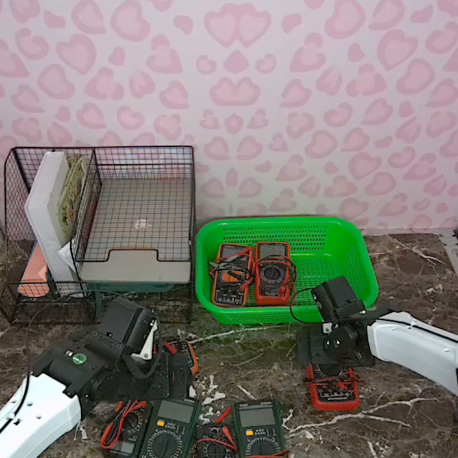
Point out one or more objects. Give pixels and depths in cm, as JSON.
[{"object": "red small Delixi multimeter", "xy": [275, 271], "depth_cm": 108.1}, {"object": "black wire desk organizer", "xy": [88, 216], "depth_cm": 108.1}, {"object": "orange multimeter tall", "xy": [232, 267], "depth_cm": 109.8}, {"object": "large green multimeter", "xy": [167, 442], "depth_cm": 87.0}, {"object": "pink notebook", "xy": [36, 282], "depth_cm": 105.7}, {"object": "white upright folder", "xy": [55, 204], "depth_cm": 96.5}]
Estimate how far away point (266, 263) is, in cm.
109.6
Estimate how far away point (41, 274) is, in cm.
106.1
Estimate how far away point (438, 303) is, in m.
1.097
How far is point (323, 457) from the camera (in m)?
0.876
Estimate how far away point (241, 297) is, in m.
1.063
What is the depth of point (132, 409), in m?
0.896
